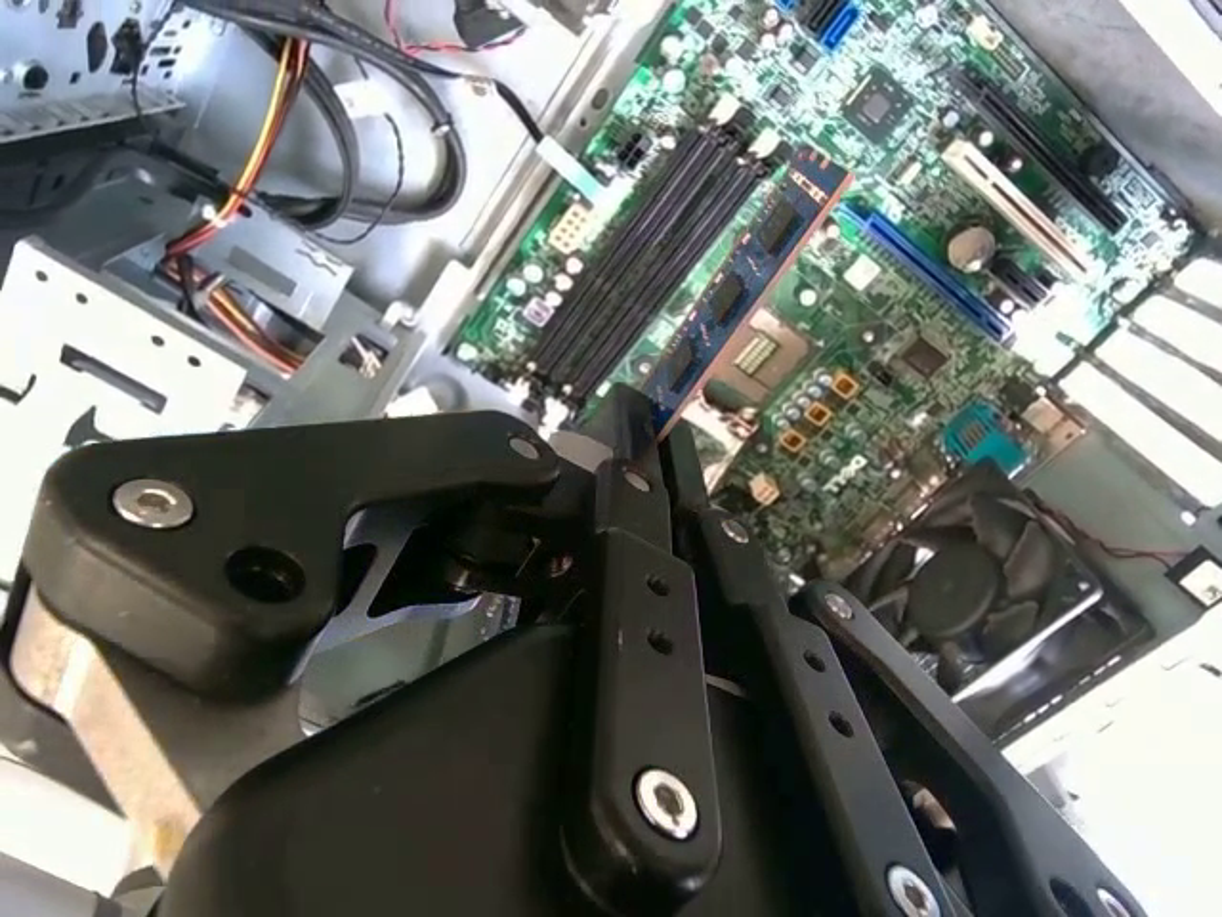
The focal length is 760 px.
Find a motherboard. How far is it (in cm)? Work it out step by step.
Location: (995, 230)
Endpoints: (609, 112), (1057, 404)
Size in the image = √((1057 - 609)² + (404 - 112)²) = 535 px
Physical size ≈ 24.2 cm
Depth = focal length × physical size / size in the image = 760 × 24.2 / 535 = 34.4 cm
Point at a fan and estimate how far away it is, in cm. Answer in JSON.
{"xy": [982, 574], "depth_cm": 30.0}
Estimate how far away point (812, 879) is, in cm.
6.8
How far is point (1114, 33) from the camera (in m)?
0.239
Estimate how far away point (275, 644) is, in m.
0.066
